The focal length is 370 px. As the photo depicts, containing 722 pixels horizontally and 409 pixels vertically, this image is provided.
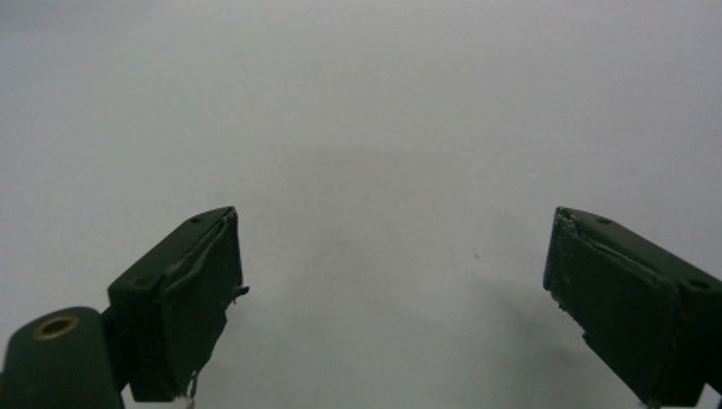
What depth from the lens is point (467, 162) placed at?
0.497ft

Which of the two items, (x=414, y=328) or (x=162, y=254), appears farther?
(x=414, y=328)

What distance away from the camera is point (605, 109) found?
6.50 inches

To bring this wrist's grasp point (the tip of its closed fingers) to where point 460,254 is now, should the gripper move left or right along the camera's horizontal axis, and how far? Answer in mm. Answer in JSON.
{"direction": "right", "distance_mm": 26}

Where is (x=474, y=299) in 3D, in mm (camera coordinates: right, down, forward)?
(37, 31, 121)

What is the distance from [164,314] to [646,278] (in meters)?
0.08

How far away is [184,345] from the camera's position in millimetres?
68

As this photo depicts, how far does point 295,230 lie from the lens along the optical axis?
0.451ft

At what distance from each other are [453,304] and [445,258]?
0.02 metres

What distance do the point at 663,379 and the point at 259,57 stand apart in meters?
0.20

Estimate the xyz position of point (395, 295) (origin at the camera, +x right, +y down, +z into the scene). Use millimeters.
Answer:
(12, 30, 123)

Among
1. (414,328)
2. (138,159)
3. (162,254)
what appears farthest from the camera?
(138,159)

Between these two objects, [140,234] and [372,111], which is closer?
[140,234]

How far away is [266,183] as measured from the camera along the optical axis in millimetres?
150

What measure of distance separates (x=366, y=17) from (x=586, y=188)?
150mm

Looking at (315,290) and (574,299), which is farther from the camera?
(315,290)

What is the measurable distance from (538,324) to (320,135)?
11.1cm

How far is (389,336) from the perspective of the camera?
4.55 inches

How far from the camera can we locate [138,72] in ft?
0.63

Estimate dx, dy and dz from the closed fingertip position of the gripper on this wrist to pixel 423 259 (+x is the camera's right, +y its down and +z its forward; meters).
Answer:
(0.013, 0.013, 0.017)

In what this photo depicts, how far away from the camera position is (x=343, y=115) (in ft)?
0.56

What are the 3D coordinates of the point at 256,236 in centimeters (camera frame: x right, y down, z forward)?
(-3.8, 1.2, 13.7)

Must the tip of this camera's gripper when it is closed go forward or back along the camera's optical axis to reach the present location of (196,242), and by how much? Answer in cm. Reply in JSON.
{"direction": "back", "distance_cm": 3.7}

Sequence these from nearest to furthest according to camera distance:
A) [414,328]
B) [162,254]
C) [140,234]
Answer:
[162,254] < [414,328] < [140,234]

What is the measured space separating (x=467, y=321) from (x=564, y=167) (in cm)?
7.7

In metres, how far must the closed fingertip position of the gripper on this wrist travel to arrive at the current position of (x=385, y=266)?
0.02

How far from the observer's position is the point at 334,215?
141mm
